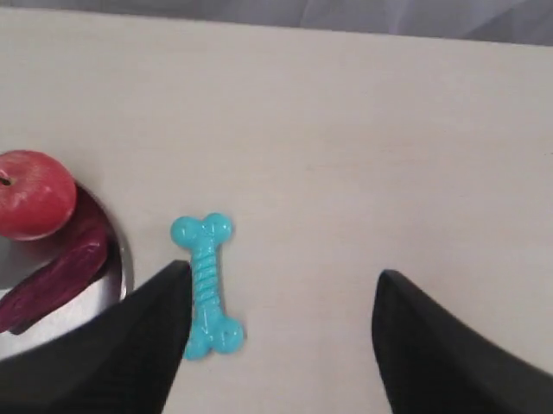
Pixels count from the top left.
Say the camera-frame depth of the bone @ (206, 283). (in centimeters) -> 40.4 cm
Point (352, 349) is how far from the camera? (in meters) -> 0.413 m
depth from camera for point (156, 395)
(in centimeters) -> 9.4 cm
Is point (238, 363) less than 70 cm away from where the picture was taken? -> yes
